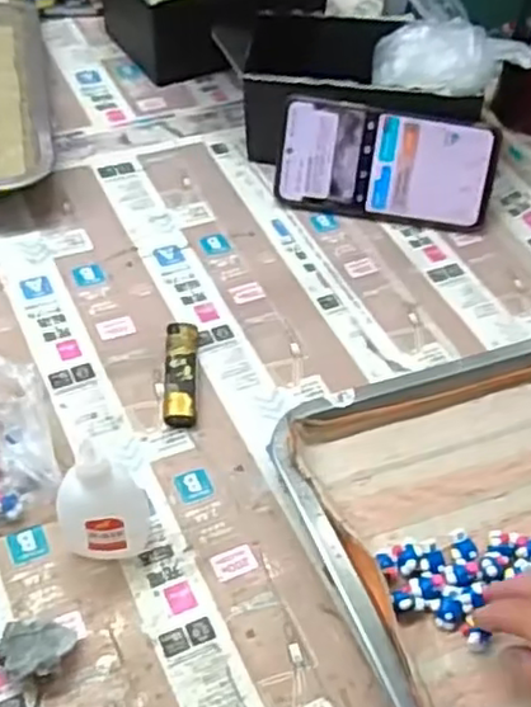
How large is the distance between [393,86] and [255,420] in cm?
27.8

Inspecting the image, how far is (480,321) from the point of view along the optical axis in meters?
0.54

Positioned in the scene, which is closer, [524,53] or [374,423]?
[374,423]

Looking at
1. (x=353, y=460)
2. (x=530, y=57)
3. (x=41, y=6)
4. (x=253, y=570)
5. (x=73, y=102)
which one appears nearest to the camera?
(x=253, y=570)

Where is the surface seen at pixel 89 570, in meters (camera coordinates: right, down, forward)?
(-0.093, 0.116, 0.397)

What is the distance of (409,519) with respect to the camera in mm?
430

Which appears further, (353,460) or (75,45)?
(75,45)

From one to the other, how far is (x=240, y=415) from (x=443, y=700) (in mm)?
205

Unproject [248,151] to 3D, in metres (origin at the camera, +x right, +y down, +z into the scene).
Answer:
(-0.012, -0.156, 0.640)

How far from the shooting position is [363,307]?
543 millimetres

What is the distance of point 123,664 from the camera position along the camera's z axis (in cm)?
36.2

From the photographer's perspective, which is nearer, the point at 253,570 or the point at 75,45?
the point at 253,570

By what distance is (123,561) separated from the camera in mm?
400

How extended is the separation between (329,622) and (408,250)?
1.002ft

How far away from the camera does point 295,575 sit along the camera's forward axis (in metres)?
0.40

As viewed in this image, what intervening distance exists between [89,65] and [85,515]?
47.5 cm

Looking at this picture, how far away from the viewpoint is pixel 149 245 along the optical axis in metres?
0.57

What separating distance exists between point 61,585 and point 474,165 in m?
0.42

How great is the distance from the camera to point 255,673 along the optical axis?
363 mm

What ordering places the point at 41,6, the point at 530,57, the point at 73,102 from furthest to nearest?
the point at 41,6
the point at 73,102
the point at 530,57

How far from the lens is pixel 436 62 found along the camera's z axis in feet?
1.88

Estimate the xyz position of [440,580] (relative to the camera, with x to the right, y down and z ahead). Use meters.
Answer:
(0.094, 0.122, 0.392)
